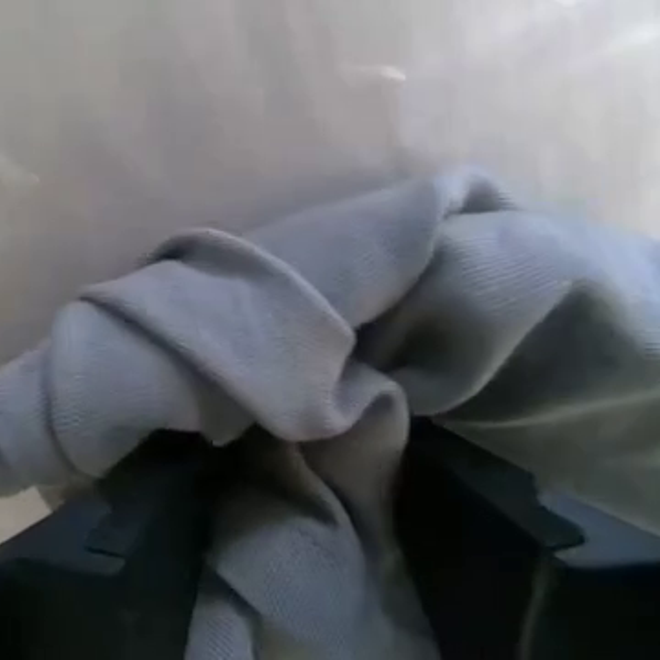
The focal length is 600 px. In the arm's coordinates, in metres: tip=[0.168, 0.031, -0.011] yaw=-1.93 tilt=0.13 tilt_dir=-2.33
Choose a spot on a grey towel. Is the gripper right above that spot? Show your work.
Grey towel: pixel (607, 351)
Spot straight below the gripper: (303, 435)
Error right in the picture ≈ 0.035 m
Error up in the picture ≈ 0.027 m
Picture right, in the arm's axes = (cos(yaw), sin(yaw)) = (cos(-1.93), sin(-1.93)) = (-0.352, -0.936)
Picture up, in the arm's axes = (-sin(yaw), cos(yaw)) = (0.936, -0.352)
Move = error right * picture right + error up * picture up = 0.035 * (-0.352, -0.936) + 0.027 * (0.936, -0.352) = (0.013, -0.042) m
Target = tip + move = (0.168, 0.031) + (0.013, -0.042) = (0.181, -0.011) m
Length of the move = sqrt(0.013^2 + (-0.042)^2) = 0.044 m
Lined up (within 0.02 m)? 0.044 >= 0.02, so no
